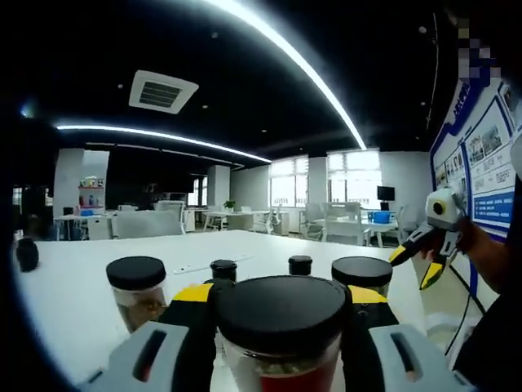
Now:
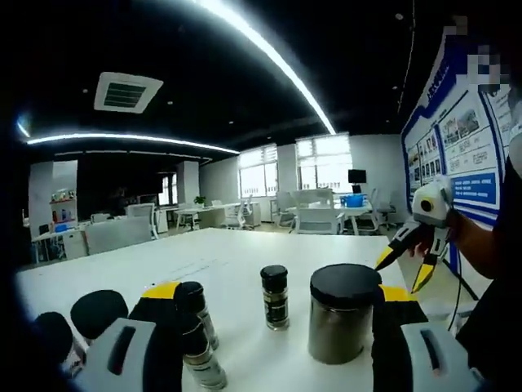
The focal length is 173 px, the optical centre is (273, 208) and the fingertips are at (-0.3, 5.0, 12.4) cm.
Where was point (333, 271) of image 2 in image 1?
[351, 260]
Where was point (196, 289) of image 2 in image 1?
[230, 265]
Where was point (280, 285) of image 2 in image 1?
[304, 271]
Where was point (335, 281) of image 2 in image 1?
[355, 267]
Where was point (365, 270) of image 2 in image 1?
[381, 262]
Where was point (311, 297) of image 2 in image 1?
[331, 278]
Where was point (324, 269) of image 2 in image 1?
[345, 258]
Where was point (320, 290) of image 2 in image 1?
[341, 271]
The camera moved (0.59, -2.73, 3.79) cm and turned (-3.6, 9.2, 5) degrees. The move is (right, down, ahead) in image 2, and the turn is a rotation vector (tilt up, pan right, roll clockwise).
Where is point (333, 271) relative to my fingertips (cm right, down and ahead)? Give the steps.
Match in image 1: (351, 260)
Lens distortion: small
Corrected for the turn = (351, 260) rotated by (3.6, -9.2, -5) degrees = (322, 240)
Disparity in y = 240 - 271 = -31 px
Pixels from centre = 240 - 208 = 32 px
Depth = (focal length * move down - pixels from centre * move ahead) / disparity = (173 * (-2.73) - 32 * 3.79) / (-31) = (-472.29 - 121.28) / (-31) = -593.57 / (-31) = 19.1 cm
Right of the camera ≈ 7.3 cm
Down from the camera ≈ 7.6 cm
From the fingertips = (right, down, depth) - fingertips = (7.3, 7.6, 19.1) - (-0.3, 5.0, 12.4) = (7.6, 2.6, 6.7) cm
If I closed now, would that point be between the fingertips? no
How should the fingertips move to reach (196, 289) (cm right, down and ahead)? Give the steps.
Match in image 1: (230, 265)
Lens distortion: too large to triangulate
Depth ≈ 18.1 cm
Right of the camera ≈ -9.6 cm
Down from the camera ≈ 10.0 cm
From the fingertips = (right, down, depth) - fingertips = (-9.6, 10.0, 18.1) - (-0.3, 5.0, 12.4) = (-9.3, 5.0, 5.7) cm
If I closed now, would that point be between the fingertips? no
